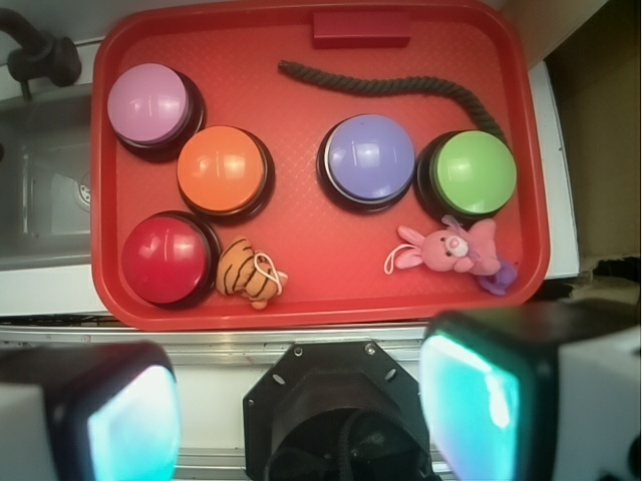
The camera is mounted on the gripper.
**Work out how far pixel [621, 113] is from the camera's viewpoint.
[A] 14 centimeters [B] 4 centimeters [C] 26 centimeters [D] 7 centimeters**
C

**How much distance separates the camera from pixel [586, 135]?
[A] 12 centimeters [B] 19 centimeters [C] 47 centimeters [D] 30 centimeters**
D

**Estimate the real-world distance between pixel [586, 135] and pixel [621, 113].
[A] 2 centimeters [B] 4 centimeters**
B

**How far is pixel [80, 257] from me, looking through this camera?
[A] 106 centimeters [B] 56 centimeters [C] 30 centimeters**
C

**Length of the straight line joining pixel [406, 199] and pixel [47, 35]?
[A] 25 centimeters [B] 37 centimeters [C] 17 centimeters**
B

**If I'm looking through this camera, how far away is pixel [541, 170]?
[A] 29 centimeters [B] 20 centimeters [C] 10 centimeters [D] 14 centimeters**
A

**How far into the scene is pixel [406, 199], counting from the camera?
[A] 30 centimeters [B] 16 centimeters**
A

